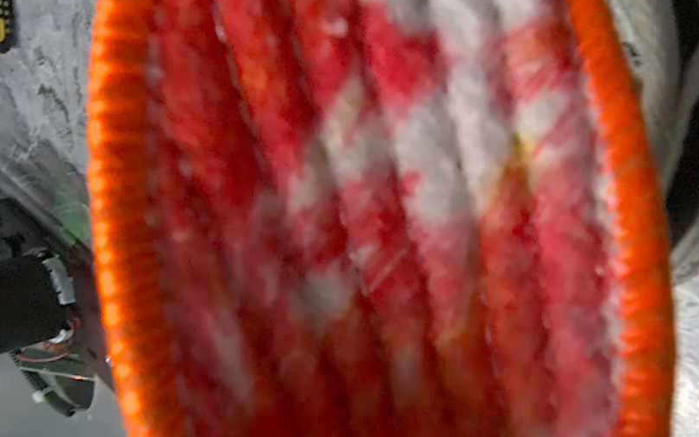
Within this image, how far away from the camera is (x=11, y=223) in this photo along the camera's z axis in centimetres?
50.6

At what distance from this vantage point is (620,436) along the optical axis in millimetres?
61

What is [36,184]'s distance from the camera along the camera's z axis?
1.603 feet

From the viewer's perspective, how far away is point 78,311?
45.3 centimetres

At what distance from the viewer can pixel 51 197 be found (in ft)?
1.56

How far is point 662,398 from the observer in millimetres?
60

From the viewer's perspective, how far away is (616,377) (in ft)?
0.21

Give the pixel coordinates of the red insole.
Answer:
(387, 284)

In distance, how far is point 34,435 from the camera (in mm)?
575
